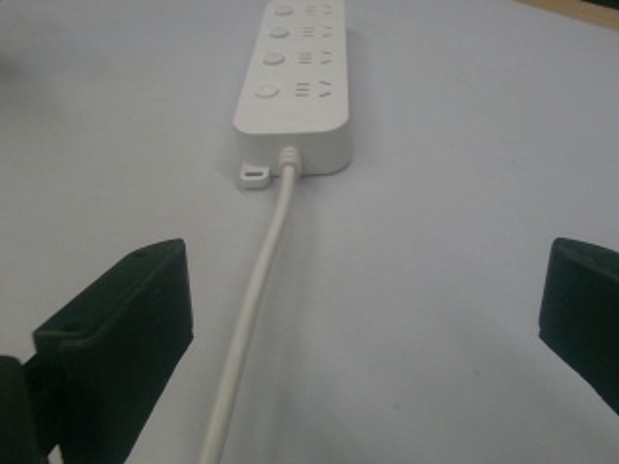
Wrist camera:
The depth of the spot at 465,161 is 258 mm.
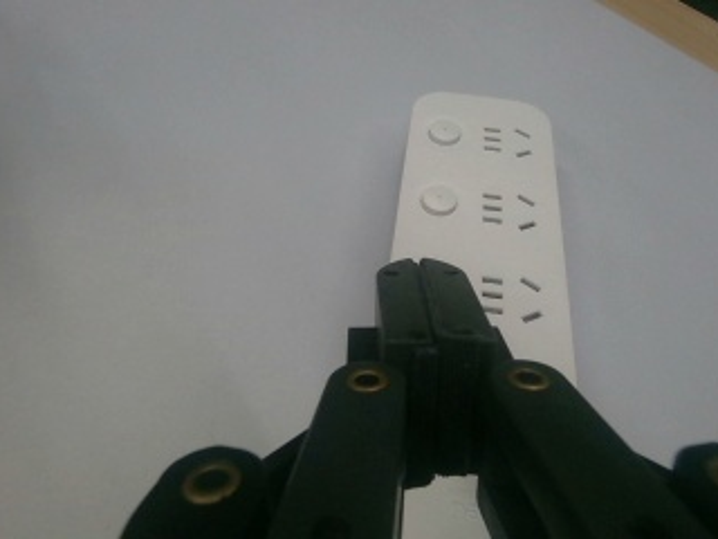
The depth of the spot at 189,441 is 178 mm.
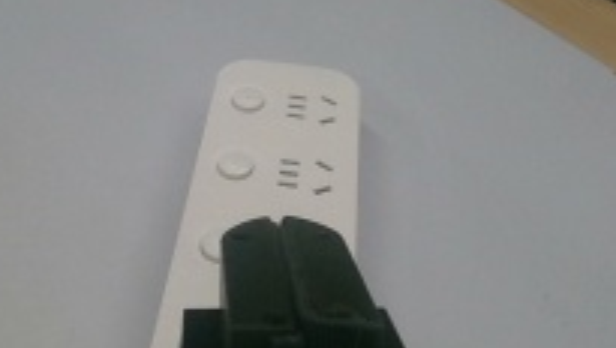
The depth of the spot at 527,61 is 412 mm.
